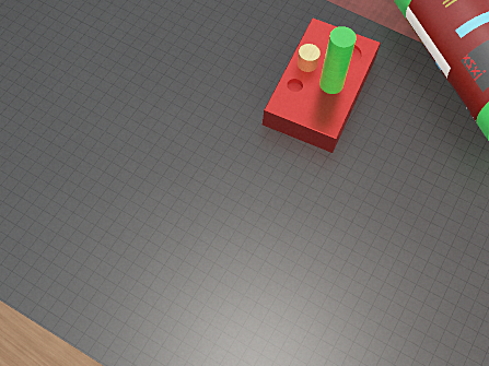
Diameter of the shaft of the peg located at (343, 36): 1.8 centimeters
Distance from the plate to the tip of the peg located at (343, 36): 5.6 centimeters
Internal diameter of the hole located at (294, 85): 1.2 centimeters
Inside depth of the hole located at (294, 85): 0.5 centimeters
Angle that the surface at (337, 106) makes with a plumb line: 90°
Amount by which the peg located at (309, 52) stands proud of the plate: 1.4 centimeters
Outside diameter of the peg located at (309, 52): 1.6 centimeters
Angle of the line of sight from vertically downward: 28°
